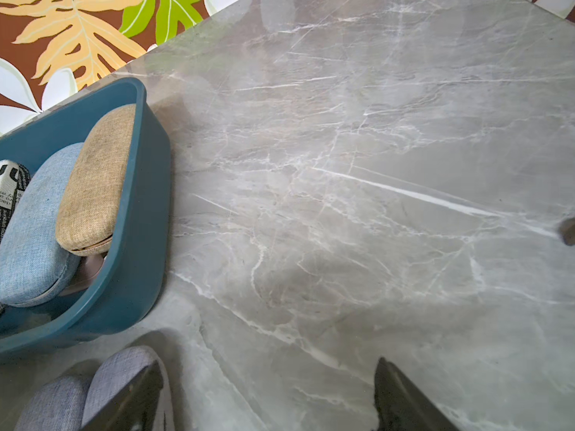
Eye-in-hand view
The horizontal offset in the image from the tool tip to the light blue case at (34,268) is 17 cm left.
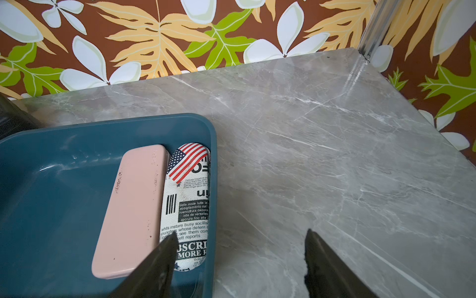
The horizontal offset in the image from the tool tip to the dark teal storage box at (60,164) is 32 cm left.
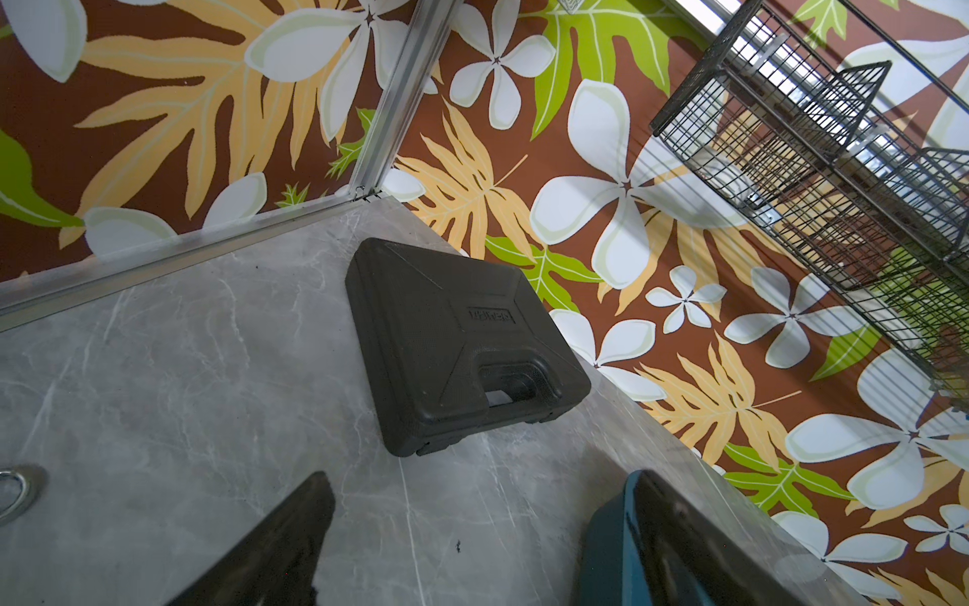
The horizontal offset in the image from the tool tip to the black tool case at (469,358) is 1 cm left.
